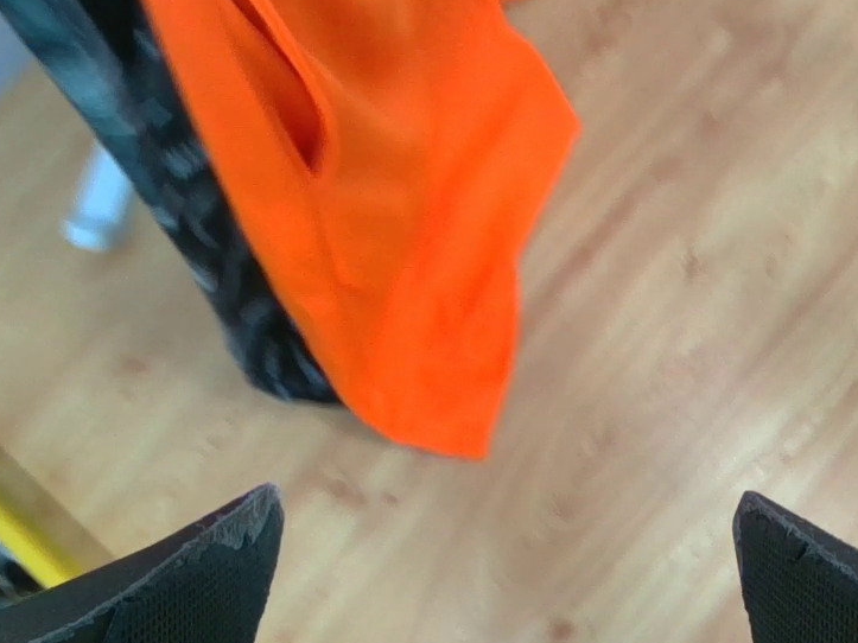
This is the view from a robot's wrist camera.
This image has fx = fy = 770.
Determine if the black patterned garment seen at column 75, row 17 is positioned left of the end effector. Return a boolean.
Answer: true
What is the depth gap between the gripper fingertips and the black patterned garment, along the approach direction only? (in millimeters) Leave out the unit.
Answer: 158
